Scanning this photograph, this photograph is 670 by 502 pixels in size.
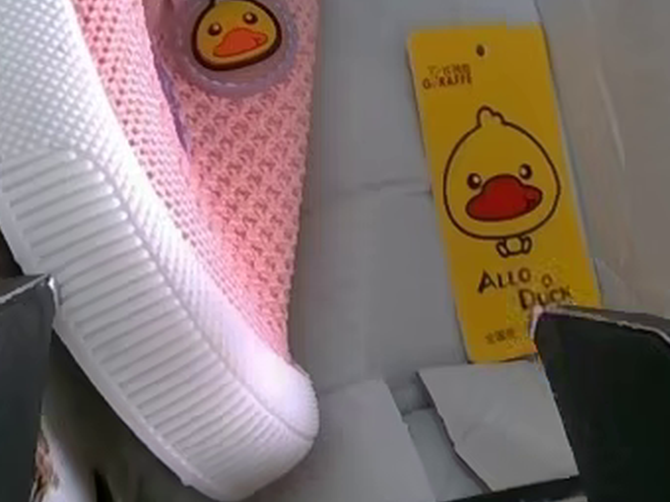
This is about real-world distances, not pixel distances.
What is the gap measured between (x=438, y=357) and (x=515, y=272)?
2.9 centimetres

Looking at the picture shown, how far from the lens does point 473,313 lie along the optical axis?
0.598 feet

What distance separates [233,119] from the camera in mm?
142

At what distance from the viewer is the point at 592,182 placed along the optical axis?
0.632ft

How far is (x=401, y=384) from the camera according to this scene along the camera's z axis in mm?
172

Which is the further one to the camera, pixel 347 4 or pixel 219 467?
pixel 347 4

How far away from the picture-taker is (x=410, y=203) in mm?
180

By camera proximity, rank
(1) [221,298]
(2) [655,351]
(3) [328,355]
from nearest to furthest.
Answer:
(2) [655,351] → (1) [221,298] → (3) [328,355]

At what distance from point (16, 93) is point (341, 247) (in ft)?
0.291

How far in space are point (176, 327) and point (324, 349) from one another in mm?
68

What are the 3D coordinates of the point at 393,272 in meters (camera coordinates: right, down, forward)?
(0.013, 0.005, 0.176)

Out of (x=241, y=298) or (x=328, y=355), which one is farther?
(x=328, y=355)

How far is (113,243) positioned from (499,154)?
11.5 centimetres

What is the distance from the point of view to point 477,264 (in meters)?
0.185

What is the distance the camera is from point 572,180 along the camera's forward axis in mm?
197

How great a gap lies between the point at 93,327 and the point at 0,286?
0.049 feet

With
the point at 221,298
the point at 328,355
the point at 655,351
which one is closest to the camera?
the point at 655,351

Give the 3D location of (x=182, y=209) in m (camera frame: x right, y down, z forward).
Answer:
(-0.022, -0.006, 0.109)

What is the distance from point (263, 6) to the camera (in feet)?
0.491

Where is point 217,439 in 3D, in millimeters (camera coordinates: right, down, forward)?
(-17, 27, 110)

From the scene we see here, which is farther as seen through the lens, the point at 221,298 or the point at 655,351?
the point at 221,298

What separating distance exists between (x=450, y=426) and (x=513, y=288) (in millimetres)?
42

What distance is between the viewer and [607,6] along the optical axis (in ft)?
0.576
